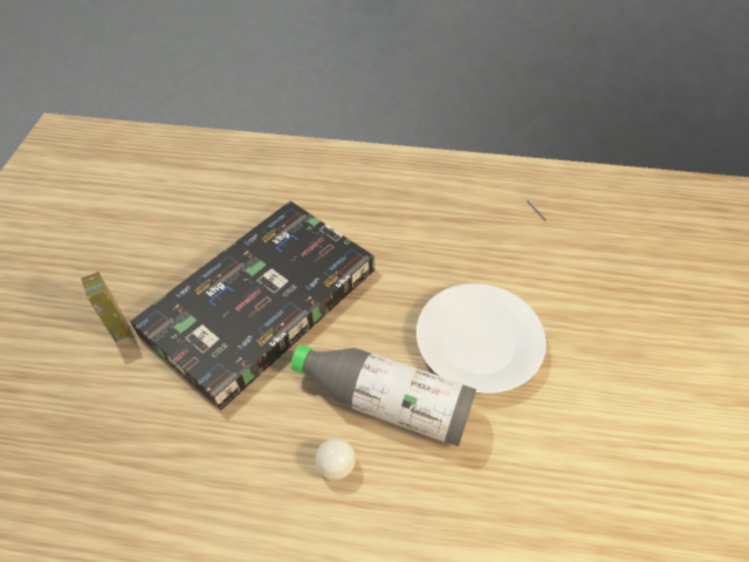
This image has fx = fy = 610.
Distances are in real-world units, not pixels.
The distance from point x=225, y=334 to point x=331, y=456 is 19 centimetres.
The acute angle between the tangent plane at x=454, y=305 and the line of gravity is 59°.
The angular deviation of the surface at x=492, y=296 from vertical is 59°.
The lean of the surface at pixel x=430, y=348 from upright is 59°.
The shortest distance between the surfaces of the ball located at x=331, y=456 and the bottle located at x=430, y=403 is 4 centimetres.
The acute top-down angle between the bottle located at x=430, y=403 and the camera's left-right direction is 21°.
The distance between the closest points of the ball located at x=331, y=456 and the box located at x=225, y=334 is 12 centimetres.
